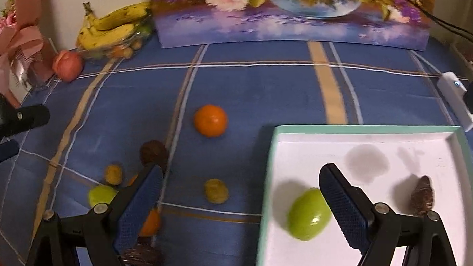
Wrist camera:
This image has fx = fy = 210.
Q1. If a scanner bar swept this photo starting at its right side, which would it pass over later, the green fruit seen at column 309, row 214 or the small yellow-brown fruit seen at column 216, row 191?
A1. the small yellow-brown fruit

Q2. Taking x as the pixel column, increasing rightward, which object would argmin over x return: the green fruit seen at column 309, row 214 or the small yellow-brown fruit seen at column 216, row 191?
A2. the small yellow-brown fruit

